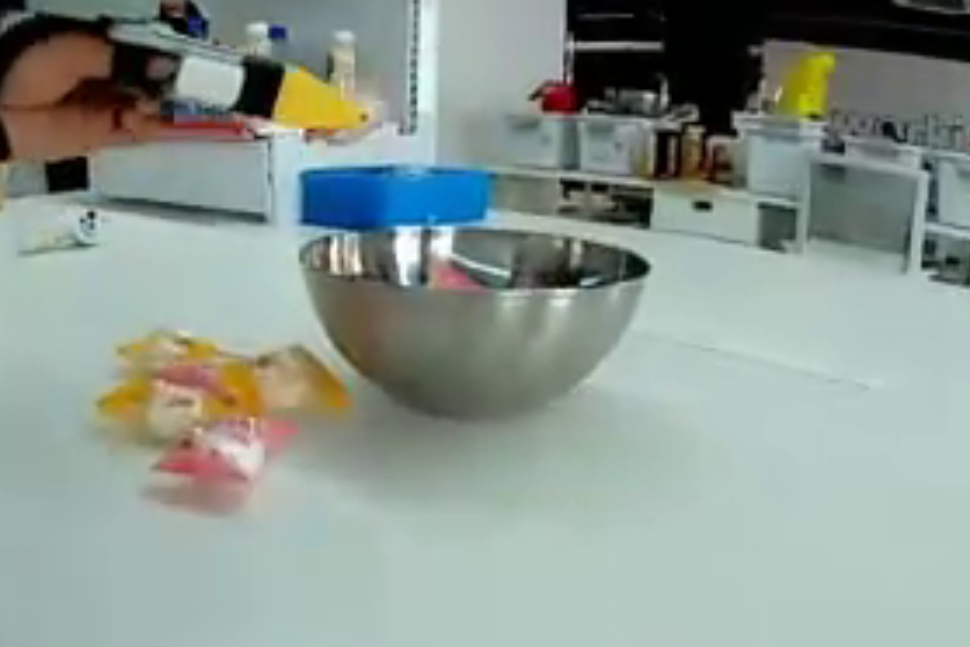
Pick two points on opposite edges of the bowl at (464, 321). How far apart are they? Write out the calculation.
Actual span: about 15.7 cm
Opposite edges: (321, 321), (627, 321)
Span in pixels = 627 - 321 = 306 px
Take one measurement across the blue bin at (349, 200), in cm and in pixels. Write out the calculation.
Actual span: about 31.0 cm
Opposite edges: (304, 198), (488, 198)
Span in pixels = 488 - 304 = 184 px
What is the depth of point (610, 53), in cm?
600.5
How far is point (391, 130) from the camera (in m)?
1.32
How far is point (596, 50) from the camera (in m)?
6.01
